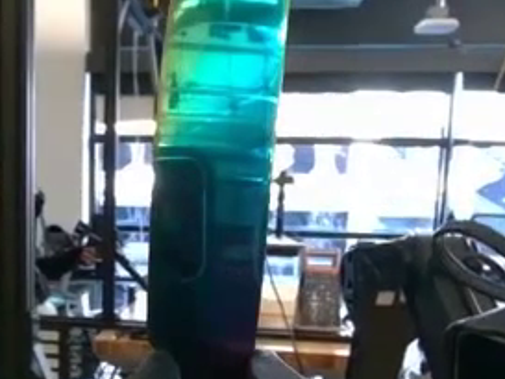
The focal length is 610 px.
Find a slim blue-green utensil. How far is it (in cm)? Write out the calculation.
Location: (217, 119)
Endpoints: (151, 277), (261, 287)
Apparent span = √((261 - 151)² + (287 - 277)²) = 110 px
Real span ≈ 1.9 cm
Depth = focal length · real span / apparent span = 610 · 1.9 / 110 = 10.5 cm
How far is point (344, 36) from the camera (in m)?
4.162
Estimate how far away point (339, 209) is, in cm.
436.6
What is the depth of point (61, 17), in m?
4.177
